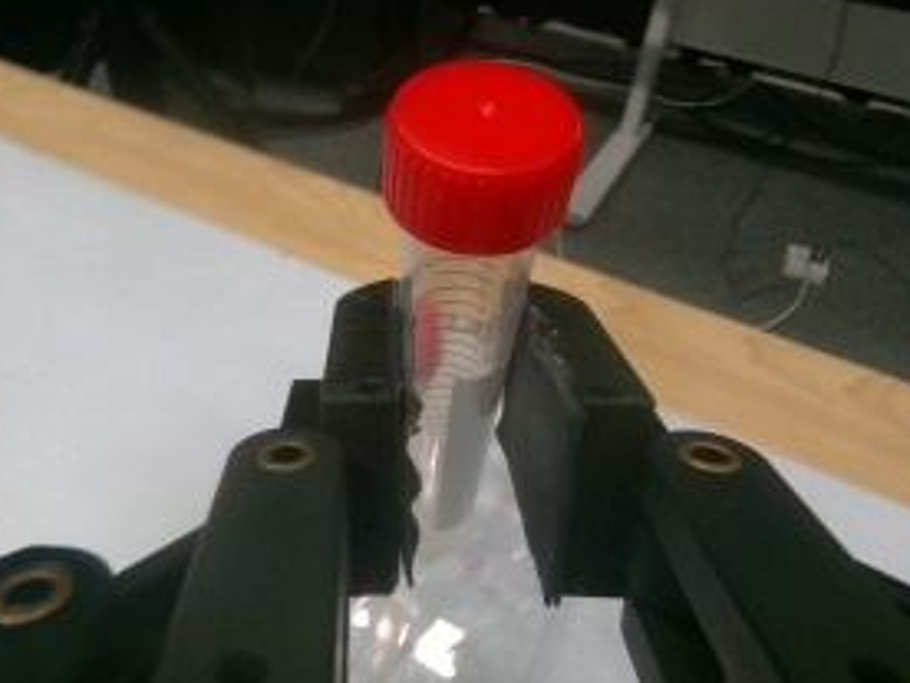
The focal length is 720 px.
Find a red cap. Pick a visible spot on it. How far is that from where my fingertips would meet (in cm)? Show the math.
Where the fingertips would meet: at (441, 348), depth ≈ 11.2 cm
Red cap: at (479, 166), depth ≈ 5.7 cm
Ahead = object depth - fingertip depth = 5.7 - 11.2 = -5.5 cm
Right of the fingertips ≈ -0.1 cm
Down from the fingertips ≈ -1.8 cm
Distance = √(ahead² + right² + down²) = √((-5.5)² + (-0.1)² + (-1.8)²) = 5.8 cm
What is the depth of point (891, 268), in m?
1.366
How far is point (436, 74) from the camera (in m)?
0.065
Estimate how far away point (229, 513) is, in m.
0.061
